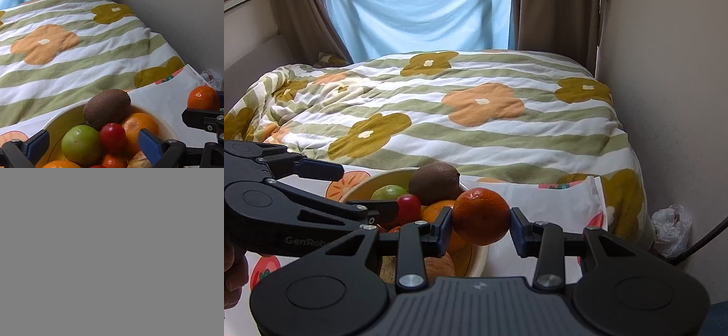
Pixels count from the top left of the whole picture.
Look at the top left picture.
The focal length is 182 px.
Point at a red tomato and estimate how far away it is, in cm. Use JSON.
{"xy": [113, 137], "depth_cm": 19.9}
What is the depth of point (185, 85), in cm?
31.5
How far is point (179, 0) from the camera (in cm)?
73.6
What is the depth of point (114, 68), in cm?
60.8
